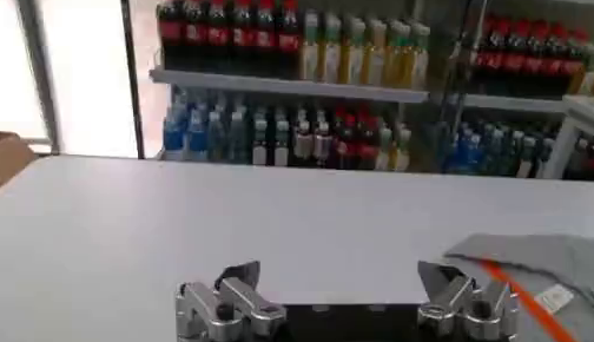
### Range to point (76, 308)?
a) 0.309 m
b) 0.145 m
a

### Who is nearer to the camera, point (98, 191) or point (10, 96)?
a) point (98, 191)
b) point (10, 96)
a

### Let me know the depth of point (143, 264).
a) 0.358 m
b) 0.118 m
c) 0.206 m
a

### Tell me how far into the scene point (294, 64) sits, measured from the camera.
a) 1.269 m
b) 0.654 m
a

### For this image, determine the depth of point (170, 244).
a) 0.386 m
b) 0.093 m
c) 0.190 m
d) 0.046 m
a

